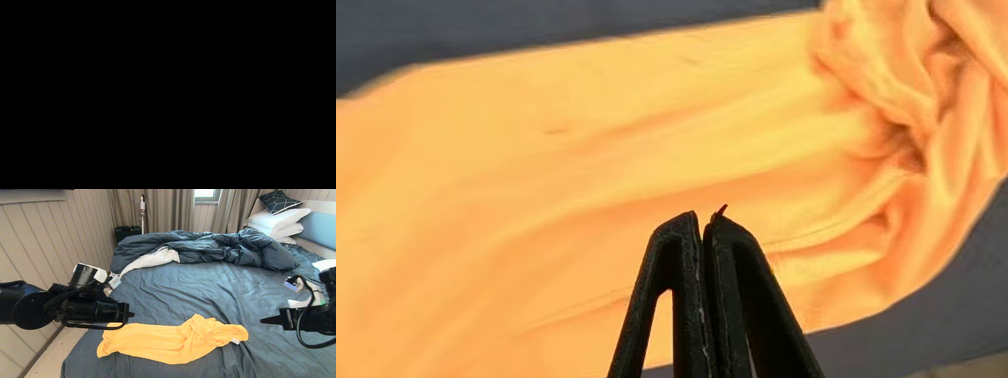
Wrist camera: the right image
Guess how far the surface at (582, 129) is from the lens. Report lengths in cm. Tell me briefly. Roughly 26.9 cm.
What's the depth to the shirt at (481, 190) (cm)? Tell me briefly. About 24.4 cm.
does the surface at (917, 70) exceed 14 cm in distance from the camera yes
Could you estimate how far the surface at (748, 9) is from the camera (cm)? Tell me briefly. It's roughly 33.6 cm from the lens.
Estimate the distance from the camera to the surface at (677, 25). Report lengths in cm. Tell me briefly. Approximately 31.9 cm.
Which has the lower depth value, the surface at (700, 37) or the surface at (554, 293)? Tell me briefly. The surface at (554, 293) is nearer.
How far into the scene is the surface at (979, 143), counting from the camera (cm)? Tell me briefly. Somewhere near 32.4 cm.
